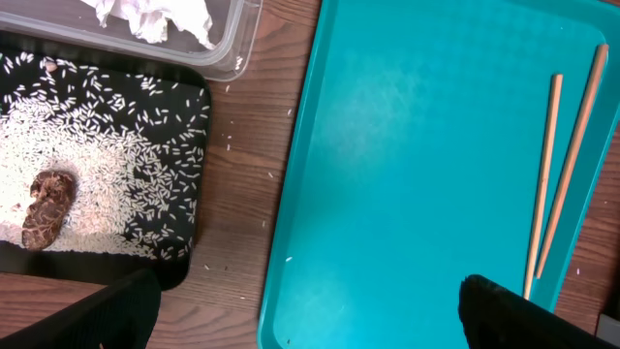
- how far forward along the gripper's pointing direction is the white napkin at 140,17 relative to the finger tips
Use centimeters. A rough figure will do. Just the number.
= 20
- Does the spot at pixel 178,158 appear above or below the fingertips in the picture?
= above
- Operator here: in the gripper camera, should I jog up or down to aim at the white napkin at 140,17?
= up
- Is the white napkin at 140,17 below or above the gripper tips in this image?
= above
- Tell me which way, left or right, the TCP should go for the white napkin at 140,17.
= left
